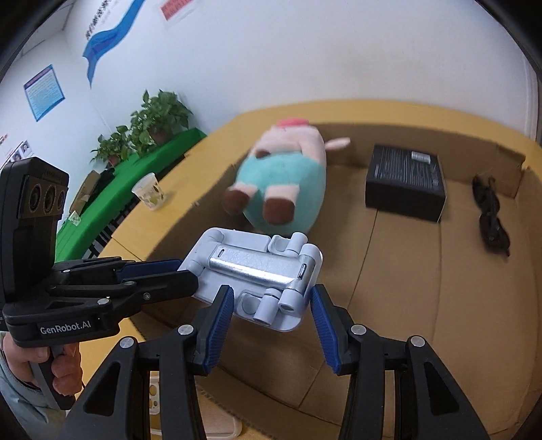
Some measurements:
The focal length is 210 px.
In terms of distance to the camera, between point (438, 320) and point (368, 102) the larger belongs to point (368, 102).
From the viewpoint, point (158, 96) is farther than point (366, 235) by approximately 65.0 cm.
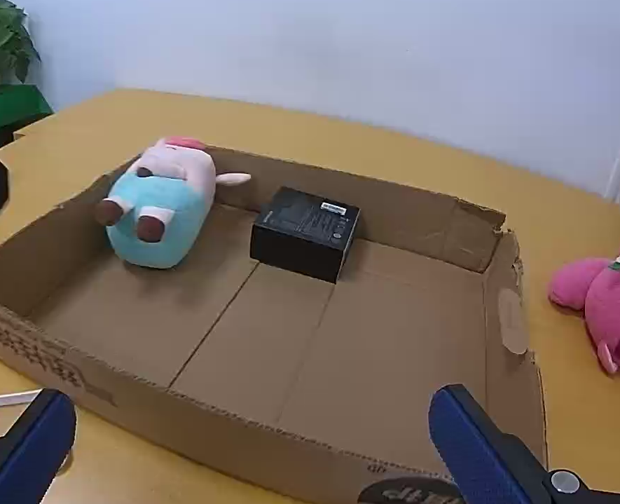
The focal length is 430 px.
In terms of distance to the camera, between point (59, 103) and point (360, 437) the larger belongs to point (59, 103).
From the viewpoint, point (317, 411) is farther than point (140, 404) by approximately 7.7 cm.
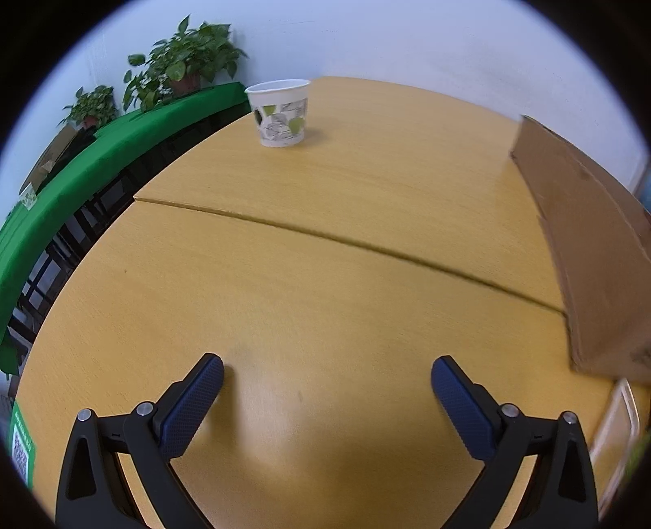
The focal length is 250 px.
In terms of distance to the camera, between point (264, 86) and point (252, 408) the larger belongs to point (264, 86).
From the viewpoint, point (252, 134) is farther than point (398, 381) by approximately 16.2 cm.
